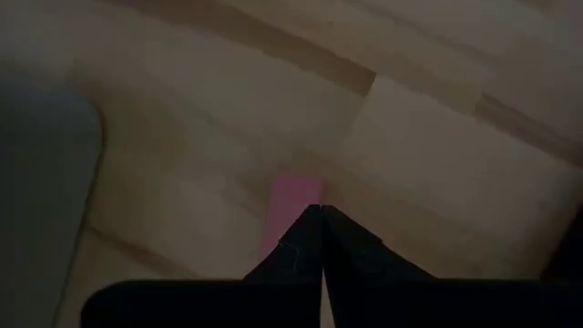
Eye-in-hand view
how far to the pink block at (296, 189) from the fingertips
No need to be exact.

0.04 metres

